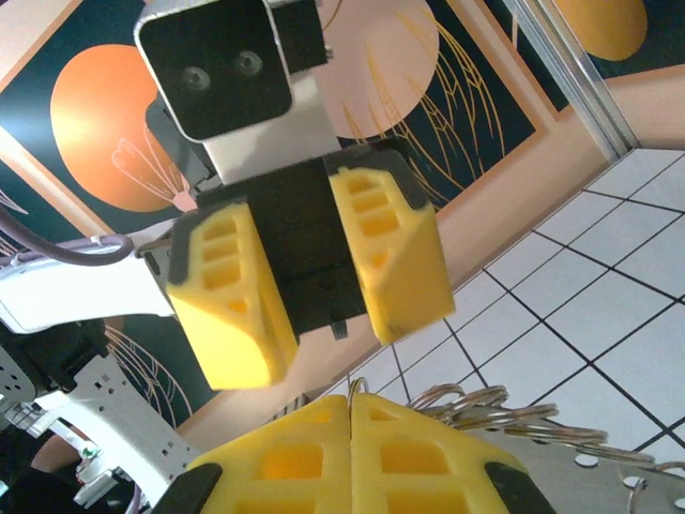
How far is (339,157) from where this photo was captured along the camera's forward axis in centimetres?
15.4

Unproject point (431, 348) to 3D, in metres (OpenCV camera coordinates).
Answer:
(0.136, 0.131, 0.639)

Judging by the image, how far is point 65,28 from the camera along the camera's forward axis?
635 mm

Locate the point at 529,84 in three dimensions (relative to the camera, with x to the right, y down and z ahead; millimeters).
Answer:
(305, -289, 685)

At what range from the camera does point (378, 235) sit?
0.372ft

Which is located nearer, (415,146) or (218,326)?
(218,326)

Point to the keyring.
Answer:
(482,409)

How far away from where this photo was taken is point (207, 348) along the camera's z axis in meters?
0.11

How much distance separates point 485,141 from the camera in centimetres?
71.0

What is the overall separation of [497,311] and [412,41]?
17.15 inches

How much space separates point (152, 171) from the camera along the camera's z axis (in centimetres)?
70.5

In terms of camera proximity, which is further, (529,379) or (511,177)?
(511,177)

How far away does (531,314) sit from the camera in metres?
0.54

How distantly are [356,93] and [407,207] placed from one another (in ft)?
2.03

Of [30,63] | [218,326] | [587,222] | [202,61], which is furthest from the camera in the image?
[30,63]

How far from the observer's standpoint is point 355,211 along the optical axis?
0.425 feet

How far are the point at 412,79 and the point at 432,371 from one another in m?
0.46

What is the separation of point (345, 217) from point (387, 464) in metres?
0.07
